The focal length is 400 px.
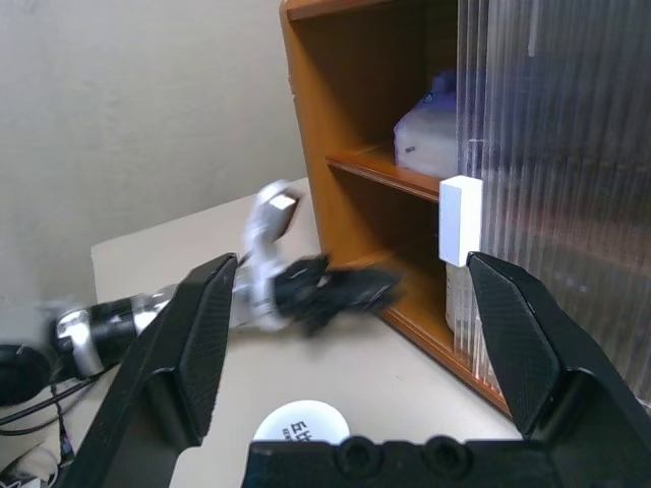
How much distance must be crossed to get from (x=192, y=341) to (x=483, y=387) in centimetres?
28.2

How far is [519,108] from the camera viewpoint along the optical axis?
0.667ft

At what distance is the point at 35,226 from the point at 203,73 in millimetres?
477

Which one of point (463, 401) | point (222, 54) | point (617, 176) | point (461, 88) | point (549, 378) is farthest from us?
point (222, 54)

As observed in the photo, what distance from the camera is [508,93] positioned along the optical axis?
8.10 inches

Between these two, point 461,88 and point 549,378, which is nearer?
point 549,378

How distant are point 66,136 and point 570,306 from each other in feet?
2.98

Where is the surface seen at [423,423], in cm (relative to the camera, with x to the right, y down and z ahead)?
(7.8, 13.6, 30.1)

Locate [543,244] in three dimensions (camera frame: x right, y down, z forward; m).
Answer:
(0.123, 0.000, 0.220)

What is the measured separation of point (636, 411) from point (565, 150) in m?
0.17

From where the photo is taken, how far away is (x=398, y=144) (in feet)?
1.10

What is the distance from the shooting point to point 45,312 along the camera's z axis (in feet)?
1.14

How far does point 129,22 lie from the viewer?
0.78m

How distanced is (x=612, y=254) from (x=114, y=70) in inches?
34.95

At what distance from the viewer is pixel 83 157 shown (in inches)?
32.31

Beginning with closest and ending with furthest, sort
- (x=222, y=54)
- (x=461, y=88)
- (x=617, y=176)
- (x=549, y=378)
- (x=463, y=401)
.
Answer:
1. (x=549, y=378)
2. (x=617, y=176)
3. (x=461, y=88)
4. (x=463, y=401)
5. (x=222, y=54)

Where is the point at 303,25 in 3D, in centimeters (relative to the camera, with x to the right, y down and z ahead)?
(-1.4, -18.7, 34.1)

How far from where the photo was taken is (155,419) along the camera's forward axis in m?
0.07

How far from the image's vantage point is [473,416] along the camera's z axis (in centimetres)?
29.9

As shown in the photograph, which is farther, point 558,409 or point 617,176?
point 617,176

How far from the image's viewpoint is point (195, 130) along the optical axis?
871mm

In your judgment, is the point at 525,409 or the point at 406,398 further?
the point at 406,398

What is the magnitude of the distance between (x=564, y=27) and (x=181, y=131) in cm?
81.4
